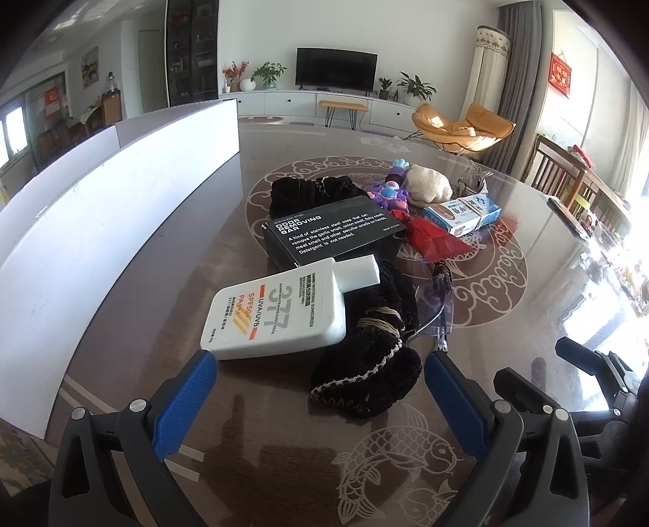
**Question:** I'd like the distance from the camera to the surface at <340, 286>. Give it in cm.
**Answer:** Close to 12.7 centimetres.

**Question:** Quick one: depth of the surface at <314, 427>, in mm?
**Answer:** Depth: 121 millimetres.

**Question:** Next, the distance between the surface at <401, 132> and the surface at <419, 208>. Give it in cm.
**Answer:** My estimate is 264.9 centimetres.

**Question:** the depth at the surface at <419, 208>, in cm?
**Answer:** I'd say 28.3 centimetres.

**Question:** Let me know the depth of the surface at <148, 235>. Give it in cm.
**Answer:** Estimated at 21.2 centimetres.

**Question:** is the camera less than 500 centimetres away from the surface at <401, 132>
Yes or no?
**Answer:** Yes

